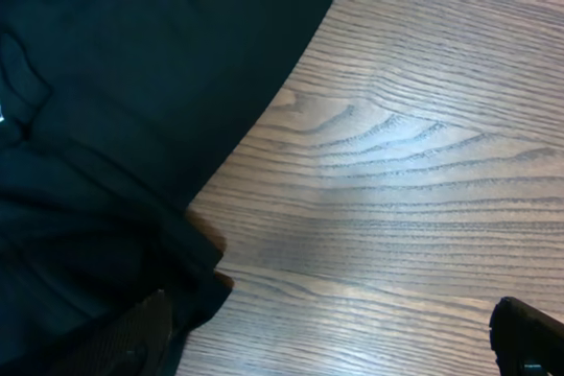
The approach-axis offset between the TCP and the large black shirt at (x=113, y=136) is 12.8 cm.
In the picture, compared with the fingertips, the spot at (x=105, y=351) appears lower.
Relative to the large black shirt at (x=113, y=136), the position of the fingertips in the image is lower.
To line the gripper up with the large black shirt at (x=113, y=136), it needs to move 13.4 cm to the left.
